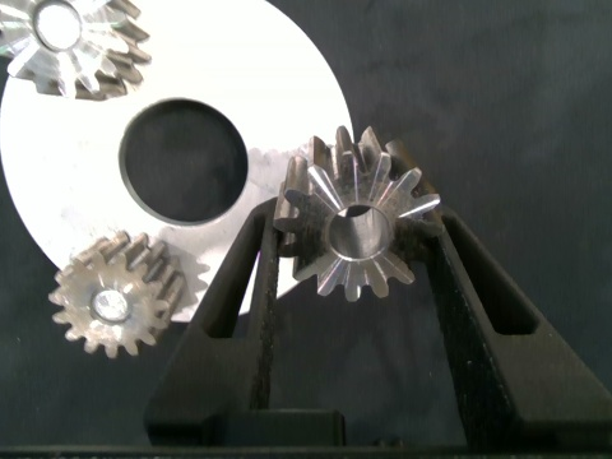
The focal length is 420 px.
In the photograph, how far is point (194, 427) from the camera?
0.206ft

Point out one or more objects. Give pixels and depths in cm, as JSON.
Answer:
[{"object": "smaller gear", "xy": [360, 231], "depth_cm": 10.6}]

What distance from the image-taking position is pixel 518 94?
169 mm

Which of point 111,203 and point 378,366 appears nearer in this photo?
point 111,203

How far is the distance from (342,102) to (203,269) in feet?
0.290

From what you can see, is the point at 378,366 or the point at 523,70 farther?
the point at 378,366

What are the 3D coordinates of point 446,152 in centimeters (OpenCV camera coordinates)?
(6.0, -3.3, 17.4)

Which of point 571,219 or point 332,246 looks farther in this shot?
point 571,219

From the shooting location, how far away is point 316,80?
0.499 feet

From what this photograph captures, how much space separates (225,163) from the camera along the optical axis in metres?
0.169

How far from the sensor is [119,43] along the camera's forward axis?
0.405 feet

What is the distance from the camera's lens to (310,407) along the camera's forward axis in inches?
8.21

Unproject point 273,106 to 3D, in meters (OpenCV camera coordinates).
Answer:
(-0.012, -0.046, 0.154)

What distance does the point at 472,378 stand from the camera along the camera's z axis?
0.080m

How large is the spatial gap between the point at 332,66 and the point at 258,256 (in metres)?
0.098

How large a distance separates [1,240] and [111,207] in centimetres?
5.4

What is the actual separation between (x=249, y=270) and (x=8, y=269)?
0.142m

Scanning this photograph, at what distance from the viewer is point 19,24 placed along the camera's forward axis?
0.117 metres
